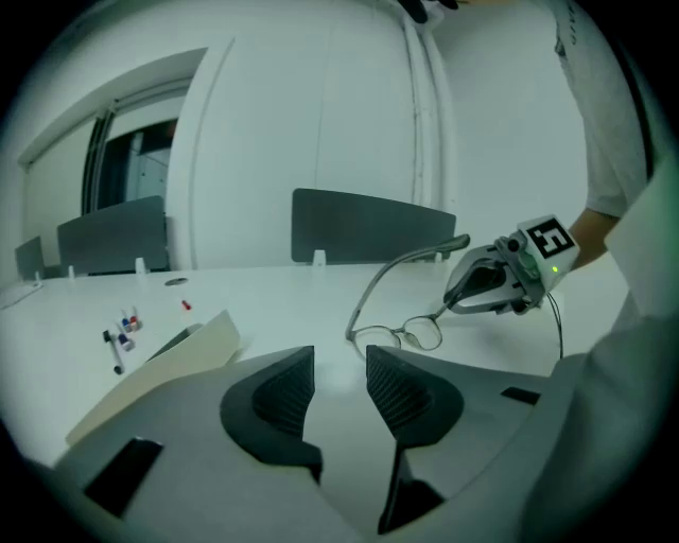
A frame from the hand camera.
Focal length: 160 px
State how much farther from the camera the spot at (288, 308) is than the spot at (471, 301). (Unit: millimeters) 112 mm.
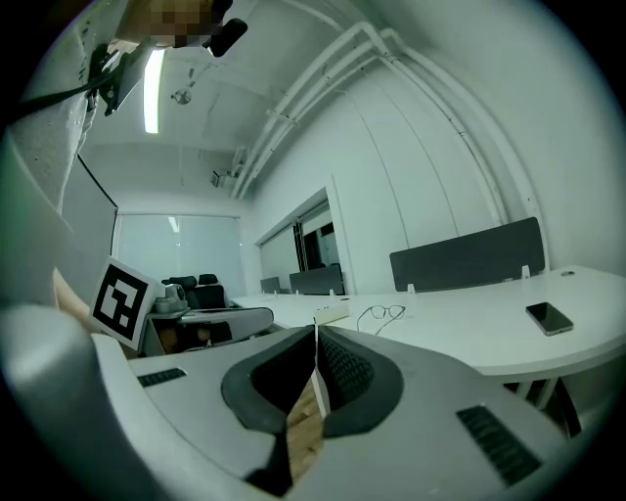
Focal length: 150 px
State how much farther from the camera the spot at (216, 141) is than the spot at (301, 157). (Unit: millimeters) 491 mm.
